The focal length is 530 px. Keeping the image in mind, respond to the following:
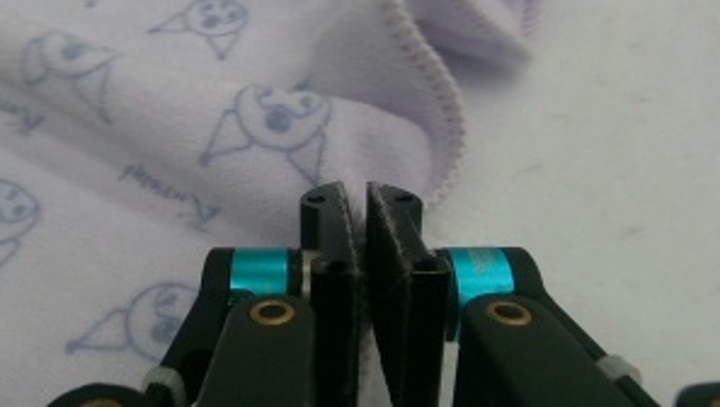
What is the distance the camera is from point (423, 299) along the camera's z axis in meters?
0.076

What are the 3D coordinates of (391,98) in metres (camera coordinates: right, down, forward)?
(0.007, -0.024, 0.123)

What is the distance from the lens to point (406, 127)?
0.121m

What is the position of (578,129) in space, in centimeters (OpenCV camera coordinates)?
(5.8, -2.0, 15.0)

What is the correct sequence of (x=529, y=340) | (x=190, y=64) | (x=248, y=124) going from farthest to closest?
(x=190, y=64)
(x=248, y=124)
(x=529, y=340)

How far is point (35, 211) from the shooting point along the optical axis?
108 mm

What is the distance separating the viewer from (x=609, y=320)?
118mm

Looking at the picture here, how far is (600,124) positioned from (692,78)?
3.7 cm

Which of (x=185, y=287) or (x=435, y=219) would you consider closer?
(x=185, y=287)

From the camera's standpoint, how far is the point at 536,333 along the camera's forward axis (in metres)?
0.068

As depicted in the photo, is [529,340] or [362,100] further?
[362,100]

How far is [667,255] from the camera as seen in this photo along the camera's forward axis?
0.129 m

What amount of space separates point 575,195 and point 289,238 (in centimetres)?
7.4

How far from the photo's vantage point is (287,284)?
0.080 meters

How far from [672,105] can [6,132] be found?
0.182 metres

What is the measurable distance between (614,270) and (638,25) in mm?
94

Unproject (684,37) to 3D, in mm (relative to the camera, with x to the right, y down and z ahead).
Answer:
(100, -52, 176)

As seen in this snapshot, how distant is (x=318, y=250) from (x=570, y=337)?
39 millimetres

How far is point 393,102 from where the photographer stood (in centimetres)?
12.3

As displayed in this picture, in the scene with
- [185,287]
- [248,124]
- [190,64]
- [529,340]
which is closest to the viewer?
[529,340]

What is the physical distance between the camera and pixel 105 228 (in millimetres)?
106

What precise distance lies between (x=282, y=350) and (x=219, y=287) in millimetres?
21

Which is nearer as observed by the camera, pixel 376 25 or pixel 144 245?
pixel 144 245
